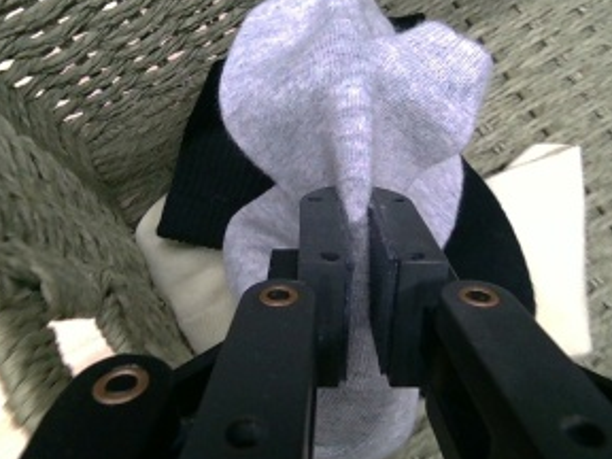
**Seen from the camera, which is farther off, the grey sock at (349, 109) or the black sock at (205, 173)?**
The black sock

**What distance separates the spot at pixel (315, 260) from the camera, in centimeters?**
8.4 cm

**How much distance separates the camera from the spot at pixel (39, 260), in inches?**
4.4 in

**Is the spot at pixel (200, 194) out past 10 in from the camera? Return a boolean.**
False

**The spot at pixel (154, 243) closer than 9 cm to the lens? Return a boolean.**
False

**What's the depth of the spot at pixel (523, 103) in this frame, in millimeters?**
207 mm

